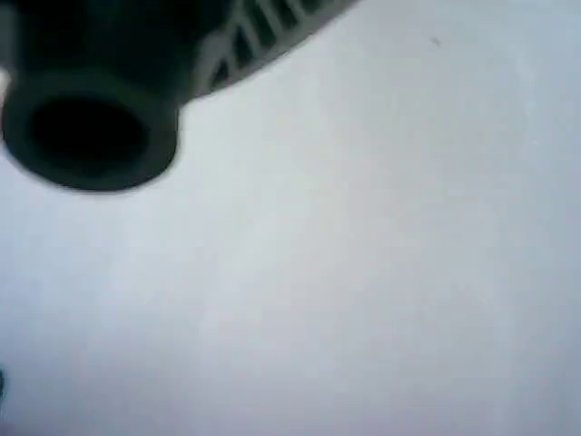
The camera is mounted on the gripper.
> camera to the surface at [376, 288] distance pls
(in cm) Just the number.
18.9
> camera to the surface at [467, 282] distance pls
(in cm) Just the number.
18.7
> camera to the surface at [415, 105] distance pls
(in cm) Just the number.
14.9
> camera to the surface at [461, 327] distance pls
(in cm) Just the number.
20.0
> camera to the surface at [502, 111] distance pls
(in cm) Just the number.
14.9
> camera to the surface at [496, 316] distance pls
(in cm) Just the number.
19.6
> What is the distance between the camera and the surface at [407, 187] in cm? Just the number.
16.5
> what is distance between the surface at [461, 327] and the surface at [496, 316]
(in cm) Just the number.
1.7
